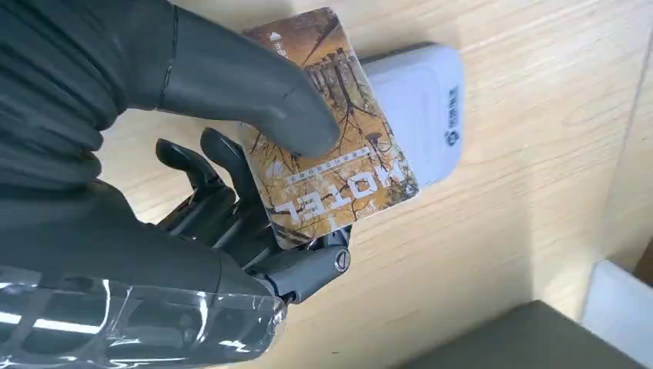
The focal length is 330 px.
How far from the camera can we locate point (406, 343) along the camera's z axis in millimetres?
347

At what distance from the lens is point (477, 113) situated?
223mm

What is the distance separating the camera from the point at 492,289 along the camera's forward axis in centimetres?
34.7

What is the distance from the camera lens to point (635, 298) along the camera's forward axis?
1.118 ft

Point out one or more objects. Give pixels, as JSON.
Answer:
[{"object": "card", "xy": [326, 164]}, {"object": "grey sensor", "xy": [420, 108]}]

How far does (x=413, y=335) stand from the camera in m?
0.34

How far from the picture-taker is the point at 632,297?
0.34 m

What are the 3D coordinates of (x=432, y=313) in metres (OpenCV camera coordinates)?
(0.107, 0.129, 0.338)

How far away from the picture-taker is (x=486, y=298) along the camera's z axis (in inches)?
13.79

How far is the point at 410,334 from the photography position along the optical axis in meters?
0.34
